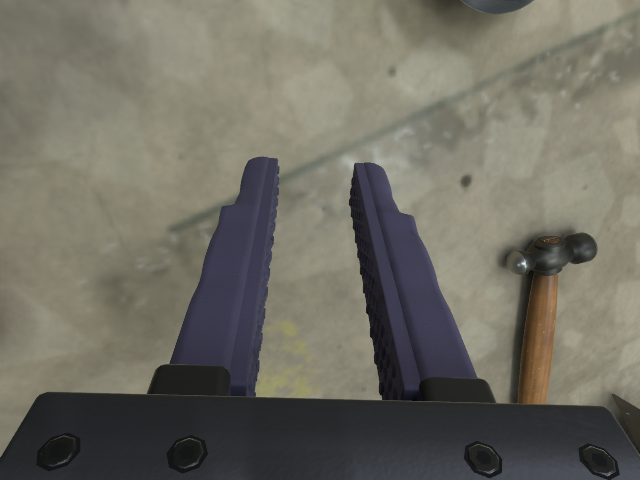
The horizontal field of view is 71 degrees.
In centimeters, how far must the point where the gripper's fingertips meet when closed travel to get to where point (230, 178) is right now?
18.3

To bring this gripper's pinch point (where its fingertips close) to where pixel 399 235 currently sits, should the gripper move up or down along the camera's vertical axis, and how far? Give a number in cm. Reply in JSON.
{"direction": "down", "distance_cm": 2.1}

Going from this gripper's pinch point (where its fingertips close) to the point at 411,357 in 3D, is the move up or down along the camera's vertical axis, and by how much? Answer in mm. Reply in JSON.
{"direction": "down", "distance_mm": 44}

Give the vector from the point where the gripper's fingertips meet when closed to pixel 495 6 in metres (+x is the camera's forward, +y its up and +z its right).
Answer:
(0.150, 0.142, 0.125)

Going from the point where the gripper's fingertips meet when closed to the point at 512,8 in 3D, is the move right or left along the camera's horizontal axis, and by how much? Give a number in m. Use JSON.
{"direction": "right", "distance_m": 0.136}

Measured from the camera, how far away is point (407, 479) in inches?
2.14

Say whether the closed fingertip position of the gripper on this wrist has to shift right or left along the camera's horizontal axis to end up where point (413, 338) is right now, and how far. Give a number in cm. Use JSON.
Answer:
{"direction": "right", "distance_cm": 2.0}

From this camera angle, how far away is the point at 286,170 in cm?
34.7

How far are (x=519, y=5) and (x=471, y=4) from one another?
0.126 feet

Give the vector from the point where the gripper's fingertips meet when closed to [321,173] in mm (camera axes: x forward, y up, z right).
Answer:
(190, 31, 3)

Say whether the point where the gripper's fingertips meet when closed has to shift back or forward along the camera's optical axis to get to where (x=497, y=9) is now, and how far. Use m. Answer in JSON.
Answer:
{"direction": "forward", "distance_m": 0.146}

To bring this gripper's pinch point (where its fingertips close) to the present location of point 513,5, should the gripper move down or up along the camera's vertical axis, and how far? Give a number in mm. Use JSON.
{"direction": "up", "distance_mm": 142}

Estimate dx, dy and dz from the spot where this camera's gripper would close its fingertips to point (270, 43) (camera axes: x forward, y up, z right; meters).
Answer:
(0.144, 0.114, -0.032)

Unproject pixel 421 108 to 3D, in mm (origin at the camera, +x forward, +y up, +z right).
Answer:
(362, 105, 81)

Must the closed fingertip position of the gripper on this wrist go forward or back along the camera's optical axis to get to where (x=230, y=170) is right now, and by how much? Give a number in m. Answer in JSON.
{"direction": "forward", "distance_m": 0.167}

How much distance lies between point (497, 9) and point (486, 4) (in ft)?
0.038

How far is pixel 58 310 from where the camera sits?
33.3 centimetres

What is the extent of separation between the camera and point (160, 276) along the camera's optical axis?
0.347 m

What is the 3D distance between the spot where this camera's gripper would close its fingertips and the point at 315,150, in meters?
0.187
